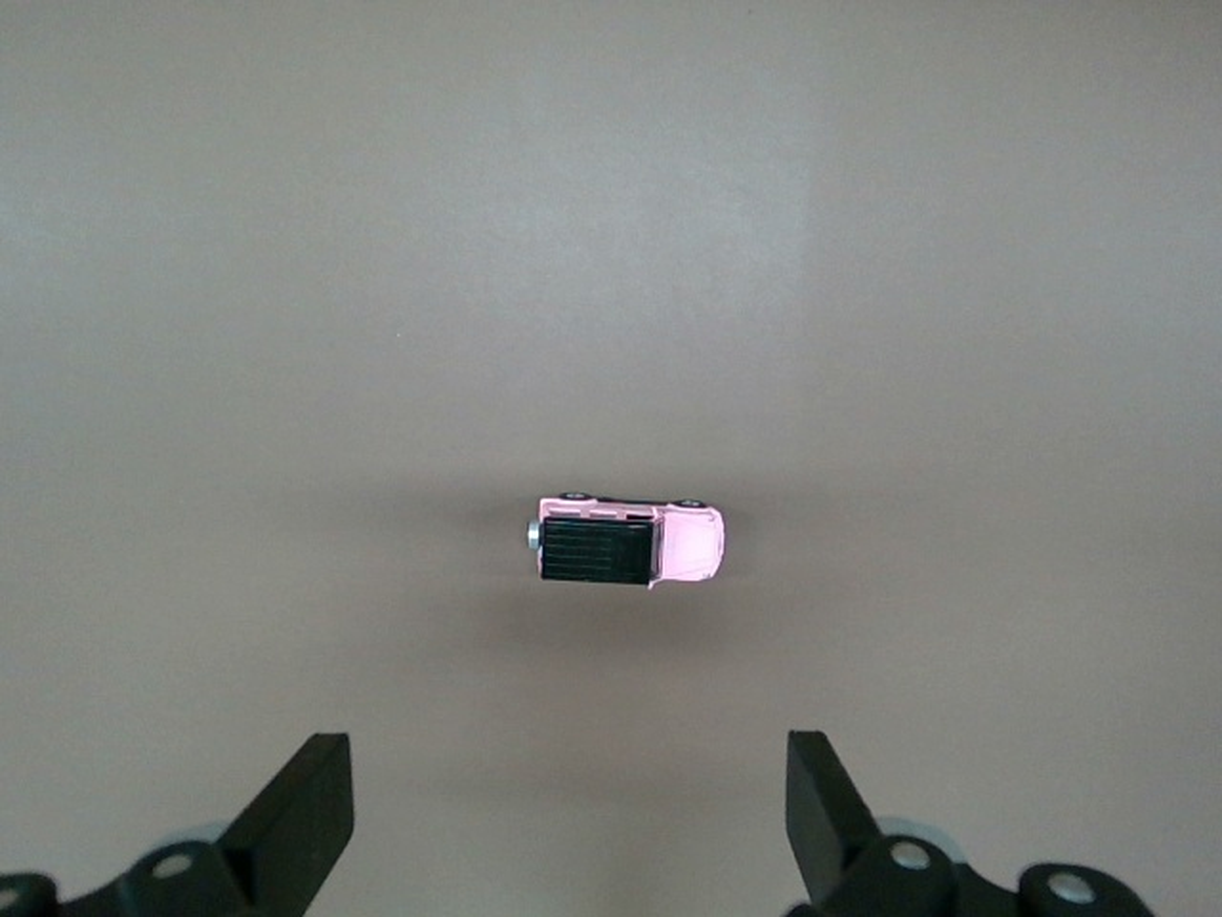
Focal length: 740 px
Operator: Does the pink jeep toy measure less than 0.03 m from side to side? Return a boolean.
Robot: False
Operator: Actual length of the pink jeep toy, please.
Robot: About 0.127 m.
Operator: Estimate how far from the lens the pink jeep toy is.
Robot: About 0.467 m.
